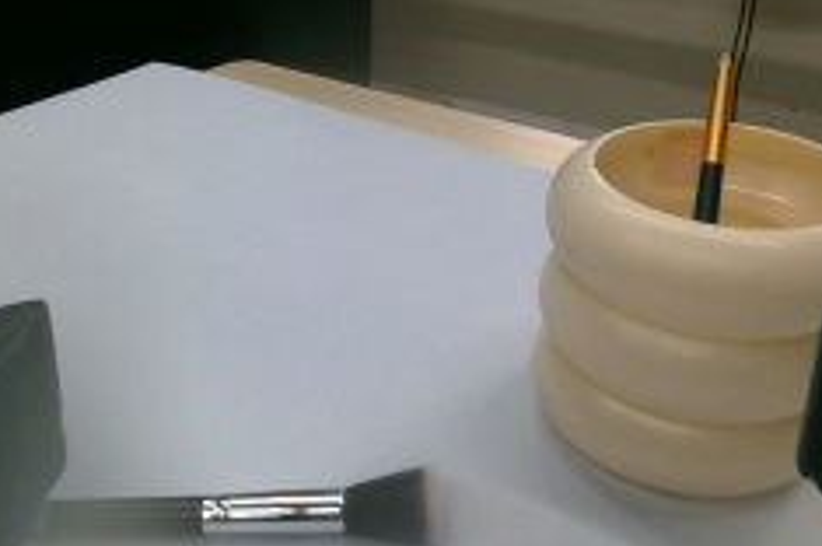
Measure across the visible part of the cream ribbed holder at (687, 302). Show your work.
Real size ≈ 12.9 cm
Edges: (606, 468), (773, 129)
Size in the image = √((773 − 606)² + (468 − 129)²) = 378 px
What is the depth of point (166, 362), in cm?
32.4
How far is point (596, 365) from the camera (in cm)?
24.3
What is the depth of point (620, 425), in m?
0.25
